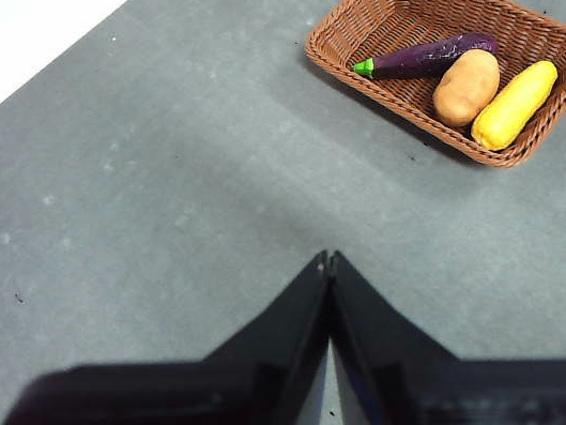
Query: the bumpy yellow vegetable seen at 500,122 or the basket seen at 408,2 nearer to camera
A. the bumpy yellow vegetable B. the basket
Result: A
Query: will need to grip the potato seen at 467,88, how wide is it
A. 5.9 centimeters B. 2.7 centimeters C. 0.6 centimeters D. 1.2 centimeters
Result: A
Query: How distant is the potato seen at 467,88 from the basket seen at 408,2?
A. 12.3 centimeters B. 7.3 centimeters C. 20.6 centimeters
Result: C
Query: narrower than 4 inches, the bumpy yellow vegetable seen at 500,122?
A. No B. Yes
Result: B
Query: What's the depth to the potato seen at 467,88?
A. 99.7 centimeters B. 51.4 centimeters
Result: B
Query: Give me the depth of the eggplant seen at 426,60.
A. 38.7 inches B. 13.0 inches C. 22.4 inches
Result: C
